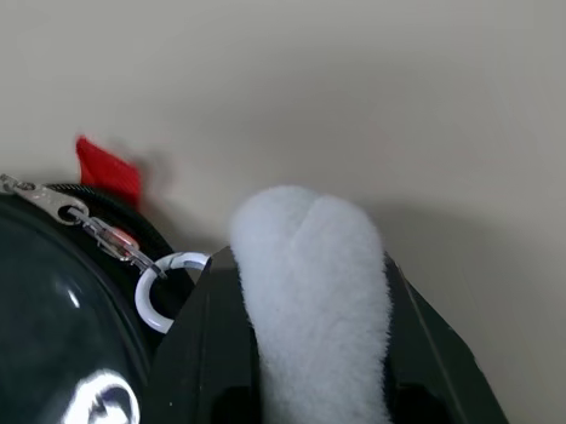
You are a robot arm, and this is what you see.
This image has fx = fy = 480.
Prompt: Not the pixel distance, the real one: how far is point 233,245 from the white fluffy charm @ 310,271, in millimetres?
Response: 16 millimetres

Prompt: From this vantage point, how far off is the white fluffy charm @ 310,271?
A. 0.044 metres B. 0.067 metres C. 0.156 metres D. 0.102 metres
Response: B

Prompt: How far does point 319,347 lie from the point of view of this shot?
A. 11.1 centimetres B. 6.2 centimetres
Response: B

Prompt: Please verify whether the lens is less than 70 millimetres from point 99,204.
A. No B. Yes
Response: A

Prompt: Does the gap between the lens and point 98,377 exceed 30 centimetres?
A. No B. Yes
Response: A

